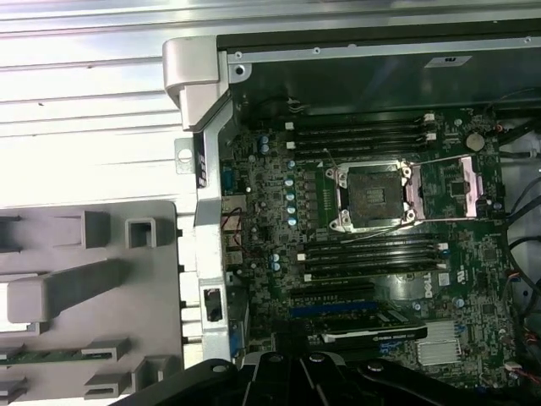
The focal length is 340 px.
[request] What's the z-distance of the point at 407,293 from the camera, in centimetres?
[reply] The point at 407,293 sits 35.8 cm from the camera.
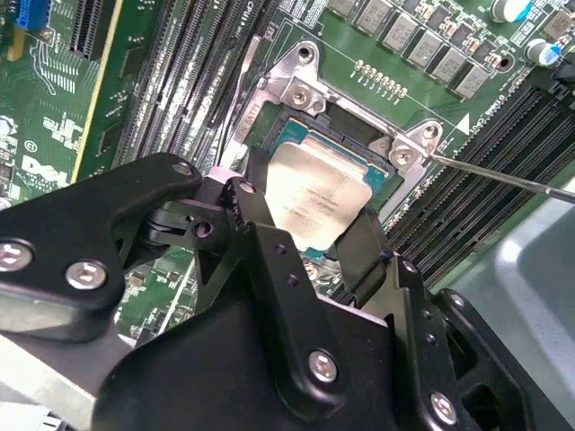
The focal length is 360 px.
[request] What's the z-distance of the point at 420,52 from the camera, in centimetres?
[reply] The point at 420,52 sits 11.6 cm from the camera.
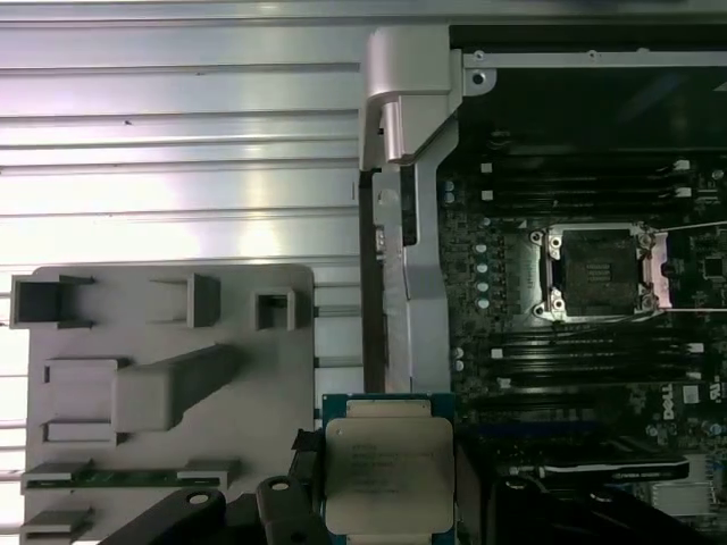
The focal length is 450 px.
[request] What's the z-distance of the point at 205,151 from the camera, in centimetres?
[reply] The point at 205,151 sits 35.8 cm from the camera.
